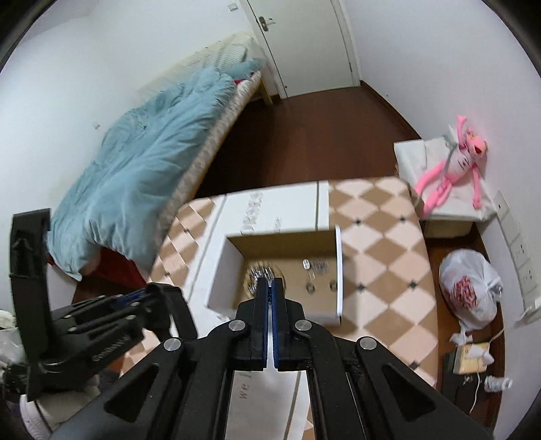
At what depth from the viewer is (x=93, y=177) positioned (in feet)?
3.600

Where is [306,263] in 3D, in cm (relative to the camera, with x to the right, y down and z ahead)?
(6.0, 5.4, 33.0)

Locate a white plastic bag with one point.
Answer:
(470, 288)

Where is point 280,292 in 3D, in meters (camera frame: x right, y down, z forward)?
(0.006, 0.032, 0.105)

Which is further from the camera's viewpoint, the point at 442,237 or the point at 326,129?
the point at 326,129

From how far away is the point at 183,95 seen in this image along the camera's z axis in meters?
1.425

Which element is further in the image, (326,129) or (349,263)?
(326,129)

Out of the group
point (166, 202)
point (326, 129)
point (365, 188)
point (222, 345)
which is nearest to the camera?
point (222, 345)

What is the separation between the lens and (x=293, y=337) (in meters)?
0.077

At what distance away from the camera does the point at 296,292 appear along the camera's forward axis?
31.0 centimetres

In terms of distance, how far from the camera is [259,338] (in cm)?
7.7

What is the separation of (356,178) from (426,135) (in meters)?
0.529

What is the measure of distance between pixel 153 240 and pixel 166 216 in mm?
104

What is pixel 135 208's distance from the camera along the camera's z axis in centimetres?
46.9

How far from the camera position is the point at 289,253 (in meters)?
0.342

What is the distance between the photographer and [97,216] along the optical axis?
428 mm

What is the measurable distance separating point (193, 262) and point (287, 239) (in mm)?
223

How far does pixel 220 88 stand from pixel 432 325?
1.361 m
